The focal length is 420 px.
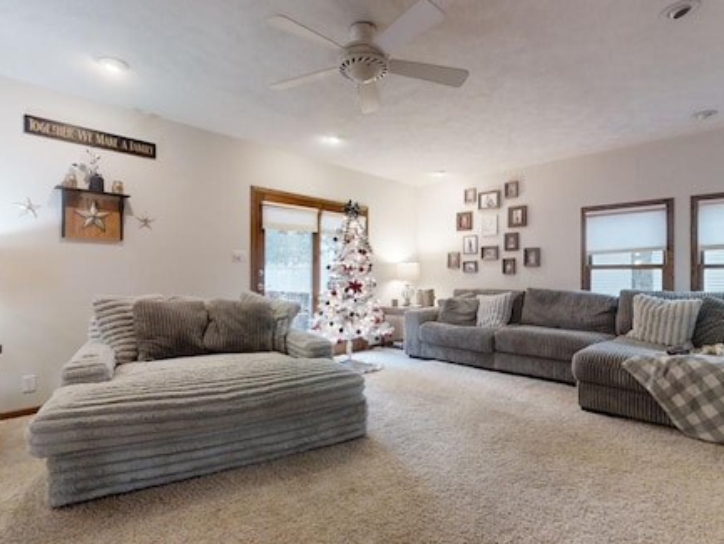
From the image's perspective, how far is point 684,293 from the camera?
13.3 ft

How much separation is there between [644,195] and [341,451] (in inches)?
167

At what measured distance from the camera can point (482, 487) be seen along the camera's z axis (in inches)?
82.6

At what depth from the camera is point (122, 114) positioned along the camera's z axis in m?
3.70

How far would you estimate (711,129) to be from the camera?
4111mm

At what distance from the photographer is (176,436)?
7.07ft

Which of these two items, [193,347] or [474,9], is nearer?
[474,9]

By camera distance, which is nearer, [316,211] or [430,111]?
[430,111]

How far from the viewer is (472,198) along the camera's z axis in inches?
237

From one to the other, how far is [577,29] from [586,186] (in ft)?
9.69

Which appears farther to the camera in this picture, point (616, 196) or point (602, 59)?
point (616, 196)

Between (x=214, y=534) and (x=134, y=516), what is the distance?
1.40 ft

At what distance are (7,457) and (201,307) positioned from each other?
138cm

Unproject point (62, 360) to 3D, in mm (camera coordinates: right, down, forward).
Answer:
(-2424, 718, 3429)

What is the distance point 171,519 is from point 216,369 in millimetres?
855

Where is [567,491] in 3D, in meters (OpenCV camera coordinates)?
(1.01, 1.08, 2.06)

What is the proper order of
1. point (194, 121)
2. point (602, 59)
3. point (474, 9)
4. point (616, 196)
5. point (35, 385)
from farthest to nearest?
point (616, 196), point (194, 121), point (35, 385), point (602, 59), point (474, 9)

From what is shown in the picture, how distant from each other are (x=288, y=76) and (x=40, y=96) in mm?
1983

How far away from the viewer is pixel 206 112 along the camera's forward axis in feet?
12.3

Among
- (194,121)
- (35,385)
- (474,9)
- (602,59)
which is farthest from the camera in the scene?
(194,121)

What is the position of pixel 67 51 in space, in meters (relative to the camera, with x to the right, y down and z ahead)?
(-1.90, -1.43, 2.73)

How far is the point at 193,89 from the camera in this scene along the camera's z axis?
327 centimetres

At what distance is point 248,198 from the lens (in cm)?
457
